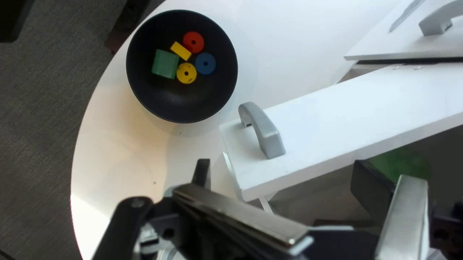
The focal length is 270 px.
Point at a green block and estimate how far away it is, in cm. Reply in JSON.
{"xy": [166, 59], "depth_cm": 43.3}
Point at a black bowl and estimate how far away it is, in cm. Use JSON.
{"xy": [183, 103], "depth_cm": 46.3}
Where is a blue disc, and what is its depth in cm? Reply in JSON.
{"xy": [204, 61], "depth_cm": 45.7}
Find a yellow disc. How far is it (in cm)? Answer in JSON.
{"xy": [187, 73], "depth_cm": 46.1}
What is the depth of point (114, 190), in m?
0.519
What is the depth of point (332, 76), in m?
0.513
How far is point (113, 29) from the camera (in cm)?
102.1
